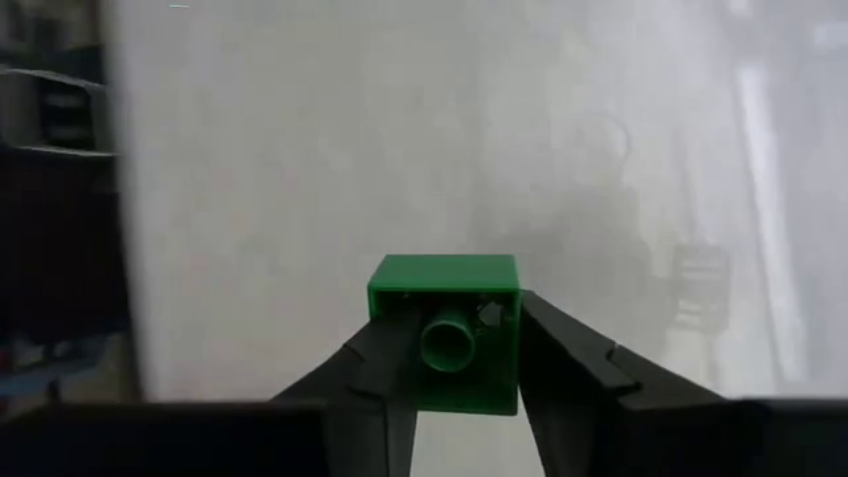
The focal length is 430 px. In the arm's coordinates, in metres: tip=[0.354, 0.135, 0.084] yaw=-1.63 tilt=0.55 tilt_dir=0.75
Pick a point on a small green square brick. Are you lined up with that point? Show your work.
Small green square brick: at (448, 329)
Going straight down, the gripper lands at: (465, 310)
Offset right in the picture ≈ 0.001 m
Offset up in the picture ≈ -0.001 m
Picture right, in the arm's axes = (cos(yaw), sin(yaw)) = (cos(-1.63), sin(-1.63)) = (-0.059, -0.998)
Picture up, in the arm's axes = (-sin(yaw), cos(yaw)) = (0.998, -0.059)
Move = offset right · picture right + offset up · picture up = 0.001 · (-0.059, -0.998) + (-0.001) · (0.998, -0.059) = (-0.001, -0.001) m
New position = tip + move = (0.354, 0.135) + (-0.001, -0.001) = (0.353, 0.134) m
Distance to move = √((-0.001)² + (-0.001)²) = 0.001 m
Lined up (within 0.02 m)? 0.001 < 0.02, so yes
